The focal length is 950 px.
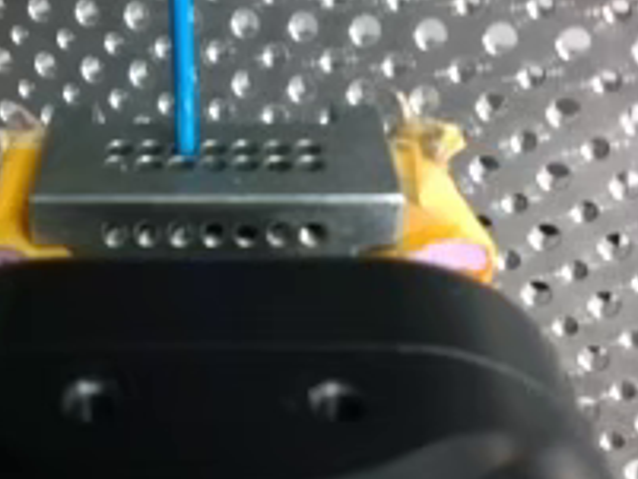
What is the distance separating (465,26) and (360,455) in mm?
236

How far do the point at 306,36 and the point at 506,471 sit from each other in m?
0.249

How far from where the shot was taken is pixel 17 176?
128 mm

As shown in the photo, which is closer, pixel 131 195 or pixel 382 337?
pixel 382 337

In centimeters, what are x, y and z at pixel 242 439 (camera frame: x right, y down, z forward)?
(-0.6, 1.6, 7.4)

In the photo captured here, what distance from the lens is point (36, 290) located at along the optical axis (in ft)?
0.297

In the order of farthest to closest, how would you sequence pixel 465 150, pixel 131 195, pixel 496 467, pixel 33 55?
pixel 33 55, pixel 465 150, pixel 131 195, pixel 496 467

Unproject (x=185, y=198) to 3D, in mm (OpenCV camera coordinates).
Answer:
(-17, -5, 118)

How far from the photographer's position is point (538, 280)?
12.60 inches

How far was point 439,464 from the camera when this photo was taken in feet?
0.247

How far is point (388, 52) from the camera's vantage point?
0.996ft

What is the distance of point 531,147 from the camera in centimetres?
30.3

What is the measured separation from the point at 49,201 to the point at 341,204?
1.44 inches

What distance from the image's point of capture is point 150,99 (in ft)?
1.107

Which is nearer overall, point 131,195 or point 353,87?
point 131,195

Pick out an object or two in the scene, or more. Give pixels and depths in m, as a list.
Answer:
- connector (217,204): 0.118 m

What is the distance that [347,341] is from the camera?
0.086 m
